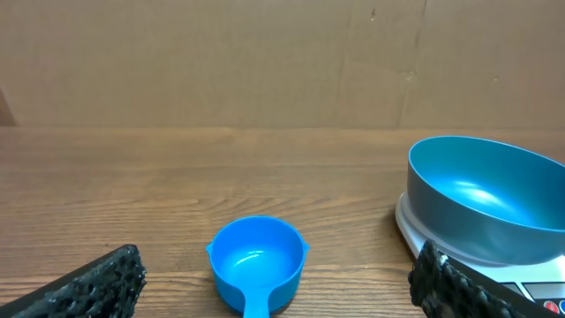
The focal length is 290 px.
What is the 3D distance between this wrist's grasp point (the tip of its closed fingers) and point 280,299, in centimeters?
16.2

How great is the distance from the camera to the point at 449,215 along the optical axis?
253mm

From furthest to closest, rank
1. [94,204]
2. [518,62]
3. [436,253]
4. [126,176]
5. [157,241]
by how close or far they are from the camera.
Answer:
[518,62]
[126,176]
[94,204]
[157,241]
[436,253]

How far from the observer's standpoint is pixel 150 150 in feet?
1.668

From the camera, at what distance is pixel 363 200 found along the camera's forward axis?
0.406m

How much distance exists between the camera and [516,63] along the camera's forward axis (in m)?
0.596

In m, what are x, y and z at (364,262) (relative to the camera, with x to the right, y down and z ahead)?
(0.087, 0.112, 0.310)

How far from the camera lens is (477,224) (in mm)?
238

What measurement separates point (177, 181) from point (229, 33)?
0.949 feet

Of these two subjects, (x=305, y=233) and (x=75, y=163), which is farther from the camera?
(x=75, y=163)

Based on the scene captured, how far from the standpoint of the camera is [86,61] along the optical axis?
52.8 centimetres

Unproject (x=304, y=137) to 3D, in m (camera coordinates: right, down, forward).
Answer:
(0.041, -0.045, 0.579)

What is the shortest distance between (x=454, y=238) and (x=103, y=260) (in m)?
0.279

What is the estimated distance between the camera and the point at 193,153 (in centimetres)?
50.8

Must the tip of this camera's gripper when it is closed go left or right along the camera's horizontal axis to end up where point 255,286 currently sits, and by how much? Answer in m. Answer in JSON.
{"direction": "left", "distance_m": 0.026}

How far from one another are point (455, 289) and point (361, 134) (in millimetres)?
546

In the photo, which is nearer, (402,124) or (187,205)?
(187,205)

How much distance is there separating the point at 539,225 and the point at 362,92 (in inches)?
15.08

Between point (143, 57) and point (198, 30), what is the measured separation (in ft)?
0.383

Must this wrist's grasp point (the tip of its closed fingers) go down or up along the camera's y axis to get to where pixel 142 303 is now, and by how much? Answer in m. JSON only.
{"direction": "down", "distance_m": 0.097}

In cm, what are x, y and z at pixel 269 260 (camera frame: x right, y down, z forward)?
(-1.4, 10.4, 29.6)

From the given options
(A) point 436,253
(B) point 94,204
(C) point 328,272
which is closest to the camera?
(A) point 436,253

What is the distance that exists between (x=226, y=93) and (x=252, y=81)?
5.9 centimetres

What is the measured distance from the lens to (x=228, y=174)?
17.76 inches

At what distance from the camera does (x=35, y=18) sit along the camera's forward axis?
48.9 cm

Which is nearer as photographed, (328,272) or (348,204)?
(328,272)

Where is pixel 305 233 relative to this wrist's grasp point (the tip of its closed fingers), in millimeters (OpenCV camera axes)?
(27, 55, 249)
